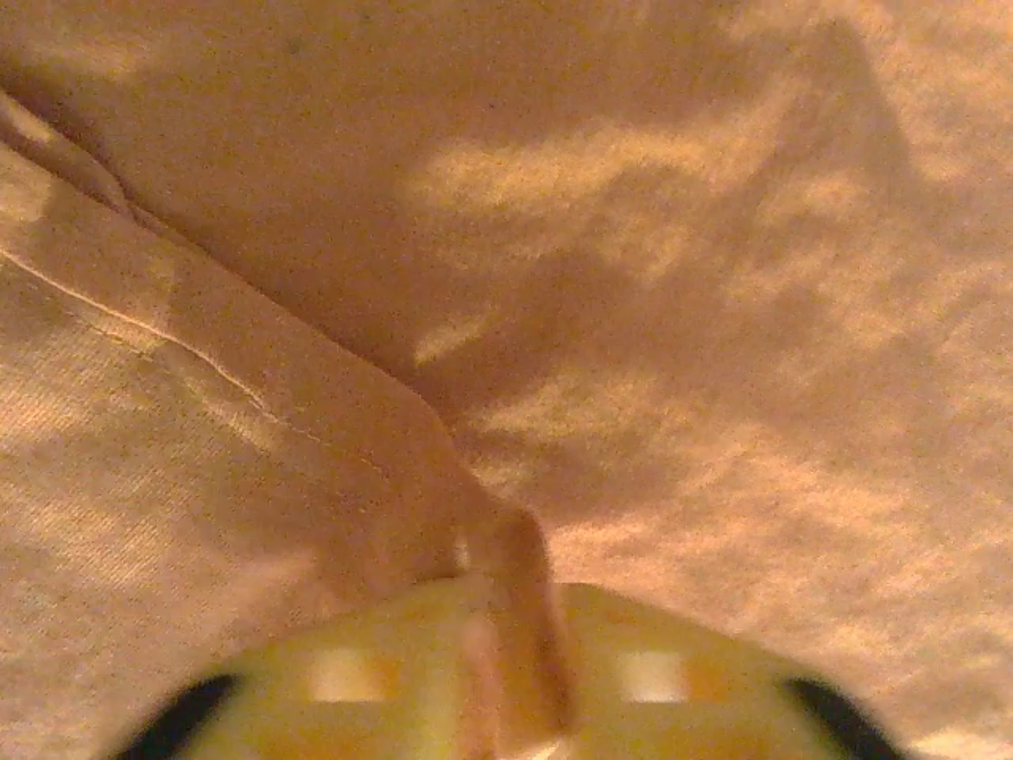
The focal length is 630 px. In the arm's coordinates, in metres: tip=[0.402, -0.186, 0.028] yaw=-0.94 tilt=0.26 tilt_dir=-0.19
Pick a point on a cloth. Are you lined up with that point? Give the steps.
Cloth: pixel (371, 277)
Spot straight below the gripper: (503, 583)
Error right in the picture ~ -0.018 m
Error up in the picture ~ 0.048 m
Picture right, in the arm's axes = (cos(yaw), sin(yaw)) = (cos(-0.94), sin(-0.94)) = (0.590, -0.808)
Picture up, in the arm's axes = (-sin(yaw), cos(yaw)) = (0.808, 0.590)
Move = error right * picture right + error up * picture up = -0.018 * (0.590, -0.808) + 0.048 * (0.808, 0.590) = (0.028, 0.043) m
New position = tip + move = (0.402, -0.186) + (0.028, 0.043) = (0.430, -0.143) m
Distance to move = sqrt(0.028**2 + 0.043**2) = 0.051 m
Lined up (within 0.02 m)? 0.051 >= 0.02, so no
